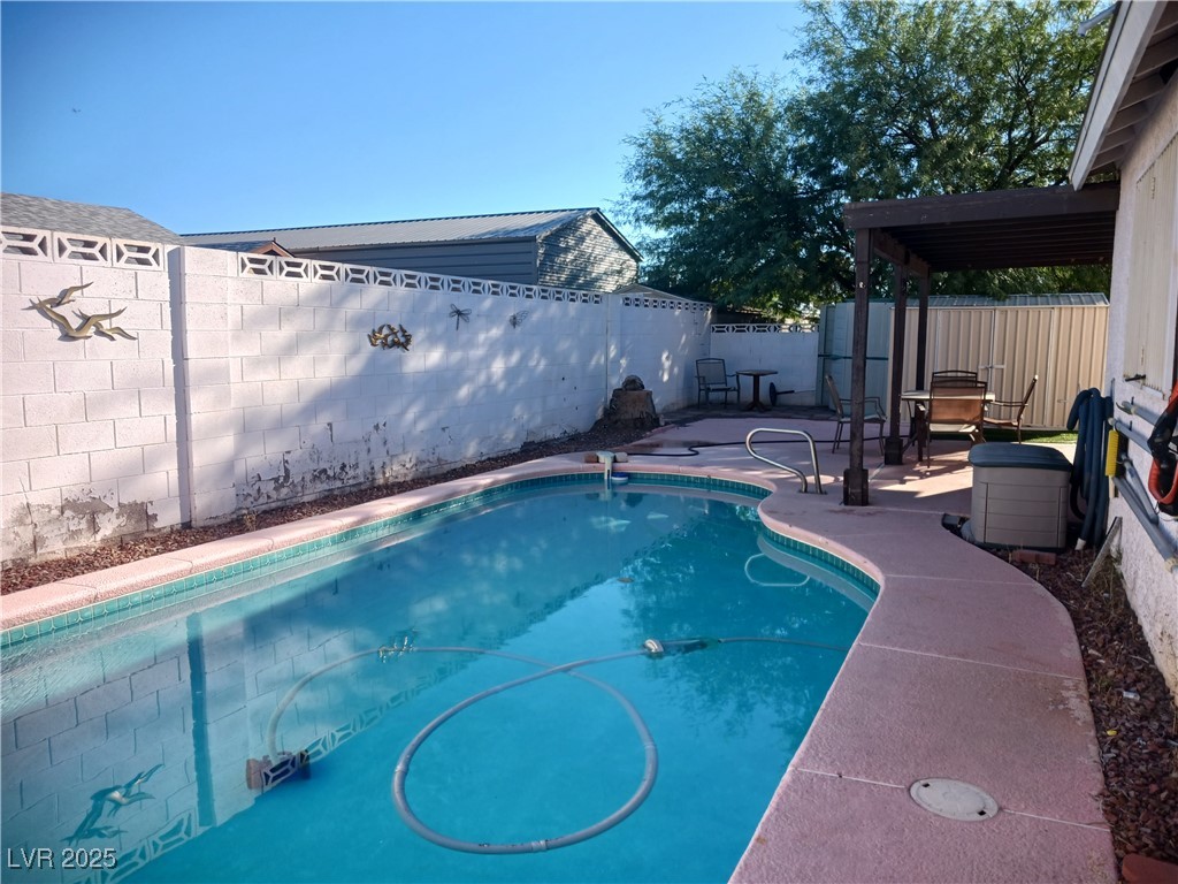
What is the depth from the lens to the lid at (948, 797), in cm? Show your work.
Edge pixels: (909, 786), (997, 812)
True span across the line of sight: about 27.8 cm
Span in pixels = sqrt((997 - 909)^2 + (812 - 786)^2) = 92 px
Focal length: about 920 px
Distance from the camera = focal length * true span / span in pixels = 920 * 27.8 / 92 = 278.0 cm
